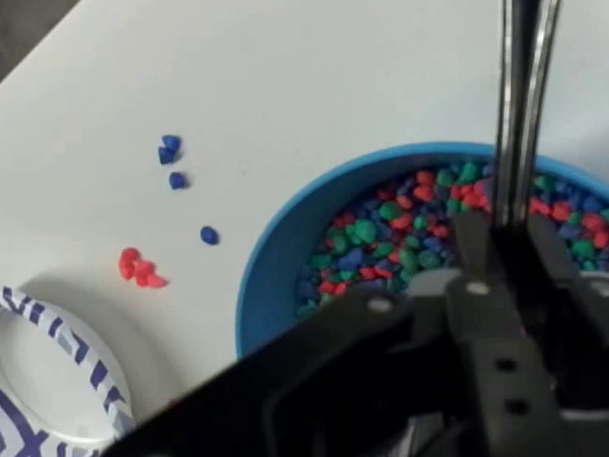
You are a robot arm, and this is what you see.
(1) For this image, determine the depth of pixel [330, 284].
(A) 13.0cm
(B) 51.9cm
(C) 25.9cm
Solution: C
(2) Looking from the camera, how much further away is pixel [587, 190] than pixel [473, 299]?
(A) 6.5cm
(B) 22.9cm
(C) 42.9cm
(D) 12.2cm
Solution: A
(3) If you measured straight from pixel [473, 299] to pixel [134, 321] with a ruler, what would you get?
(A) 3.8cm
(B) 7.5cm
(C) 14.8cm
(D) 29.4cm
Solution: D
